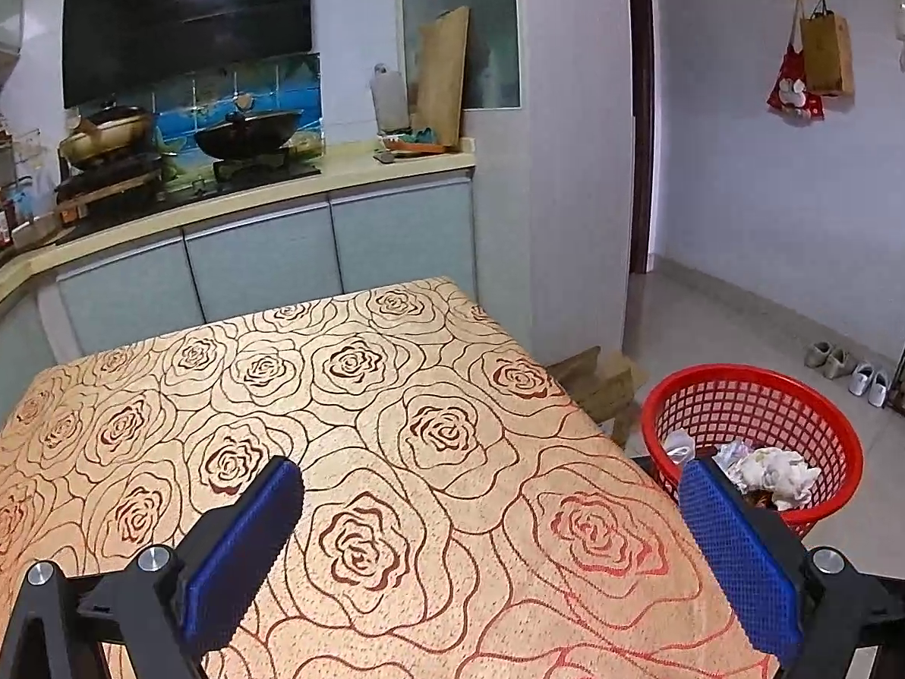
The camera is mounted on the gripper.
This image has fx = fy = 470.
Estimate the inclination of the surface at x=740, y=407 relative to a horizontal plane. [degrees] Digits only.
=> 80
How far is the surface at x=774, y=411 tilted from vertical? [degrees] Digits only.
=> 9
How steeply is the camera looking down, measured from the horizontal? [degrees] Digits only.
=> 28
